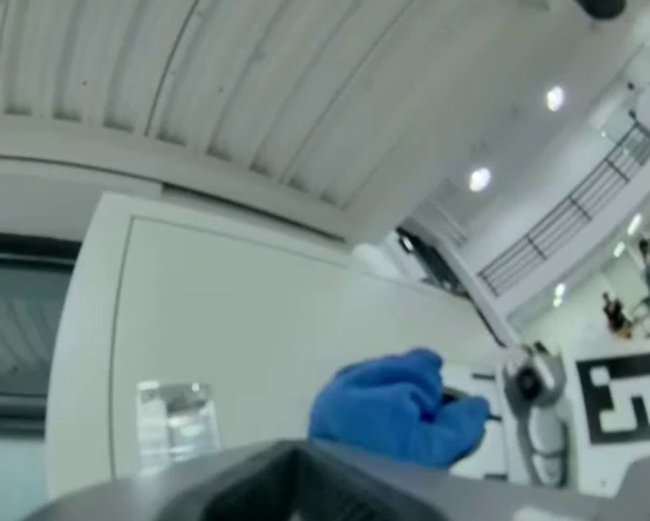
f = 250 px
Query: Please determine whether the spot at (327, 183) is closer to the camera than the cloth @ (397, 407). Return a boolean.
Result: False
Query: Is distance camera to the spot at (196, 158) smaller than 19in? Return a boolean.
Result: False
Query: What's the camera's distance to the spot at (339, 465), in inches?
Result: Looks like 2.8in.
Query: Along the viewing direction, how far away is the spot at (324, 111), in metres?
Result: Approximately 1.245m.
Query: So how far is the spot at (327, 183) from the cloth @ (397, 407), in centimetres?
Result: Around 156.8cm, point to point.
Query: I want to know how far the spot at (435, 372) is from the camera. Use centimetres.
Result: 11.4cm from the camera.
